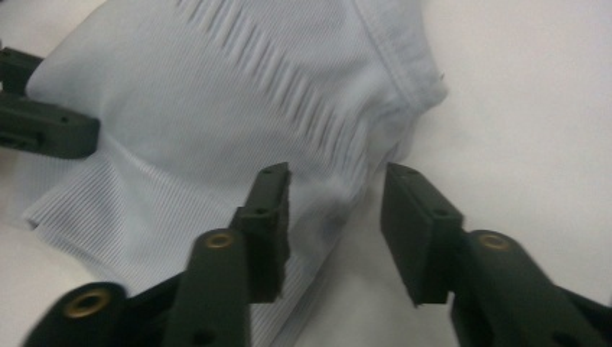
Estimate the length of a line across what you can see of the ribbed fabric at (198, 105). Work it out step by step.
Physical size ≈ 13.6 cm
Opposite edges: (82, 25), (349, 210)
Size in the image = sqrt((349 - 82)^2 + (210 - 25)^2) = 325 px
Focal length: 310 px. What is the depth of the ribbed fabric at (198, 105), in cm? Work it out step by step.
Distance = focal length * physical size / size in the image = 310 * 13.6 / 325 = 13.0 cm
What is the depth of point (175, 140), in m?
0.135
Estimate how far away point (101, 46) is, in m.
0.128
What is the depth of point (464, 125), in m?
0.163
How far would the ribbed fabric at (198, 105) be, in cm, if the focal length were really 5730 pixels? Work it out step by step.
Distance = focal length * physical size / size in the image = 5730 * 13.6 / 325 = 239.8 cm
